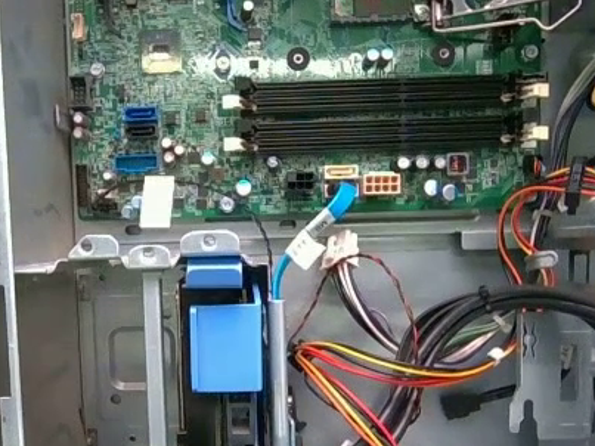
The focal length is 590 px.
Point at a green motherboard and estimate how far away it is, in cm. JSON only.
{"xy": [260, 65], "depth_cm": 30.3}
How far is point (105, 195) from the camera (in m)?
0.304
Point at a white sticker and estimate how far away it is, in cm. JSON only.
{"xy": [158, 185], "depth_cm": 25.4}
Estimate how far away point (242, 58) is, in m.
0.302
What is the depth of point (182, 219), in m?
0.312
